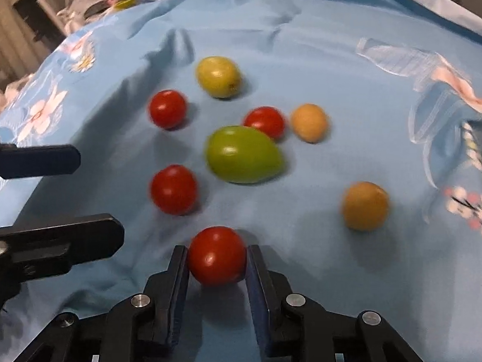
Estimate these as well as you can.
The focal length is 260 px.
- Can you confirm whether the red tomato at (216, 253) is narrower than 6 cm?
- Yes.
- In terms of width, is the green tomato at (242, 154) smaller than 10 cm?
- Yes.
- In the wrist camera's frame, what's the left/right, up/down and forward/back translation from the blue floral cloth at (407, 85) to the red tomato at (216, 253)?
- 17.5 cm to the left, 12.2 cm down, 6.3 cm back.
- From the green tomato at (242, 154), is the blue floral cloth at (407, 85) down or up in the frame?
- Up.
